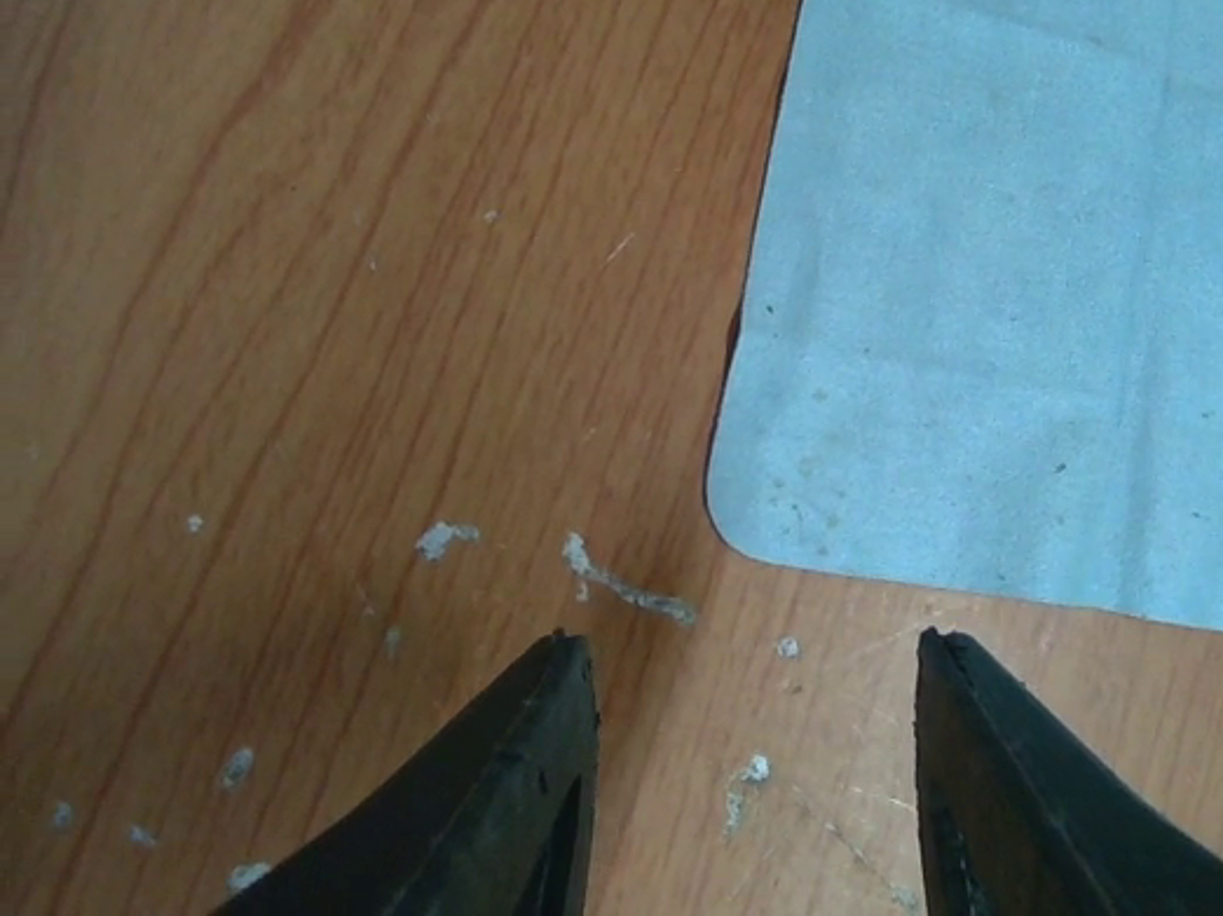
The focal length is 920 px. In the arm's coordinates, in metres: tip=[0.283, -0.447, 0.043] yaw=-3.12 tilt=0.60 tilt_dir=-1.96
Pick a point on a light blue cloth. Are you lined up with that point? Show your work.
Light blue cloth: at (1121, 324)
Going straight down, the gripper lands at: (696, 637)
Offset right in the image ≈ 0.068 m
Offset up in the image ≈ 0.045 m
Image right, in the arm's axes = (cos(yaw), sin(yaw)) = (cos(-3.12), sin(-3.12)) = (-1.000, -0.022)
Image up, in the arm's axes = (-sin(yaw), cos(yaw)) = (0.022, -1.000)
Move = offset right * image right + offset up * image up = 0.068 * (-1.000, -0.022) + 0.045 * (0.022, -1.000) = (-0.067, -0.046) m
New position = tip + move = (0.283, -0.447) + (-0.067, -0.046) = (0.216, -0.493) m
Distance to move = sqrt((-0.067)^2 + (-0.046)^2) = 0.081 m
Lined up (within 0.02 m)? 0.081 >= 0.02, so no
